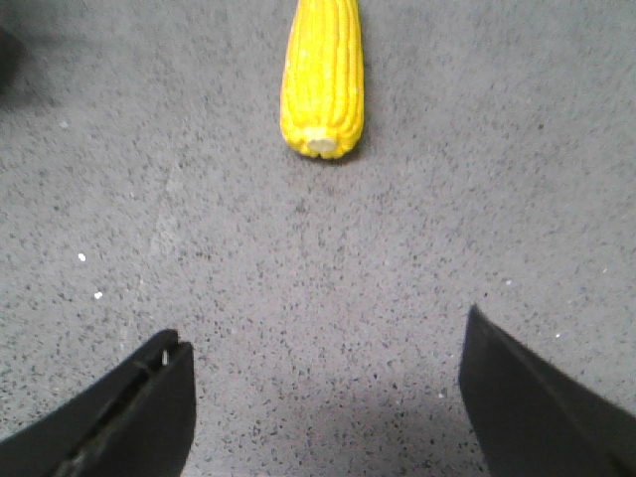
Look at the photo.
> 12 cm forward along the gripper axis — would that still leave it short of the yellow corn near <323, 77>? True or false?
true
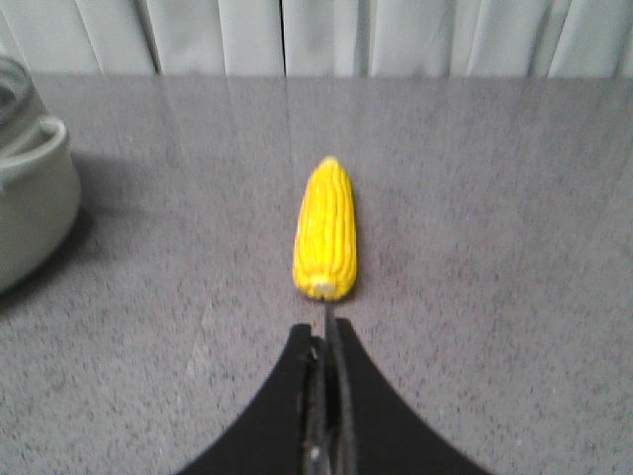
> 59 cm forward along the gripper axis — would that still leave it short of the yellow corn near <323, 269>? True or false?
false
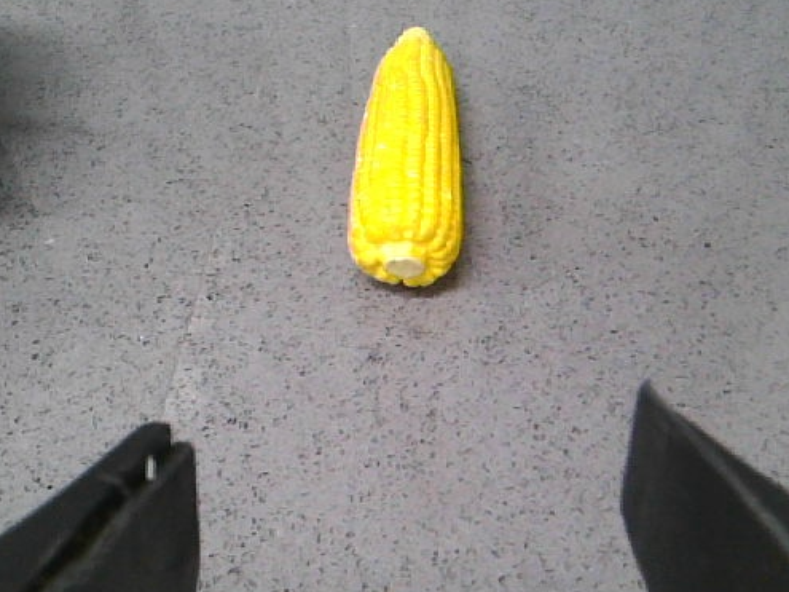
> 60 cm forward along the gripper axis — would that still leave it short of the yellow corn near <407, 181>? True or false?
false
